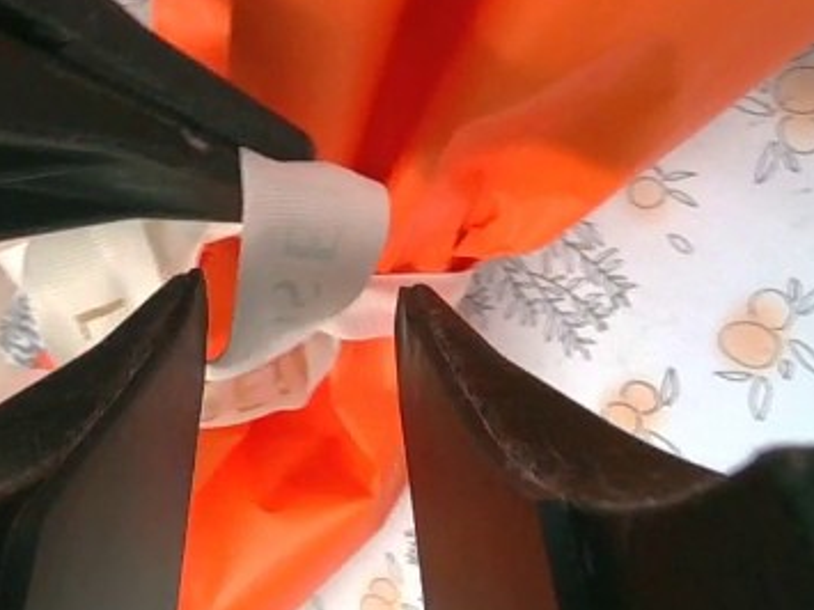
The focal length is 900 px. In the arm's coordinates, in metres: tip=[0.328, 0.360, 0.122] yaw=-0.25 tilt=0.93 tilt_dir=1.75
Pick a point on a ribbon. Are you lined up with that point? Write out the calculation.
Ribbon: at (310, 246)
Where the gripper would land if it went straight down: (299, 300)
Offset right in the picture: about 0.004 m
Offset up in the picture: about 0.009 m
Picture right, in the arm's axes = (cos(yaw), sin(yaw)) = (cos(-0.25), sin(-0.25)) = (0.969, -0.247)
Picture up, in the arm's axes = (-sin(yaw), cos(yaw)) = (0.247, 0.969)
Move = offset right * picture right + offset up * picture up = 0.004 * (0.969, -0.247) + 0.009 * (0.247, 0.969) = (0.006, 0.008) m
Goal = tip + move = (0.328, 0.360) + (0.006, 0.008) = (0.334, 0.368) m
Distance to move = sqrt(0.006^2 + 0.008^2) = 0.010 m
Lined up (within 0.02 m)? 0.010 < 0.02, so yes
